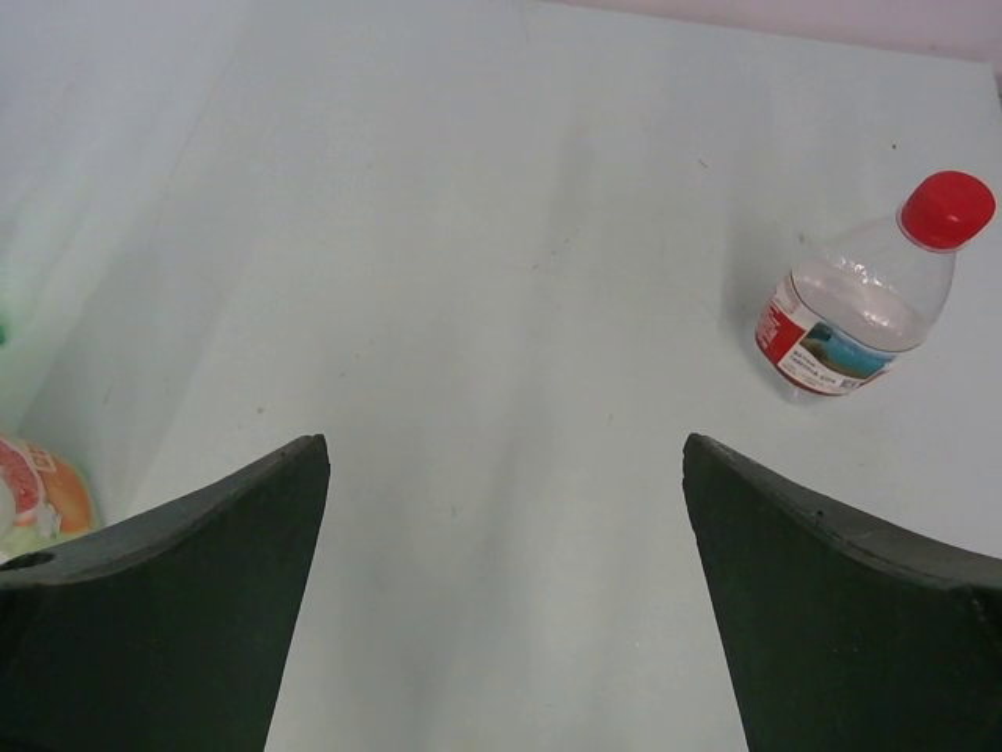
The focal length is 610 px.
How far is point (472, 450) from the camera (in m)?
0.389
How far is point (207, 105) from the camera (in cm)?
51.9
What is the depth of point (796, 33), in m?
0.565
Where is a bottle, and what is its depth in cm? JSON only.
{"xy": [861, 304], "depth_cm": 32.1}
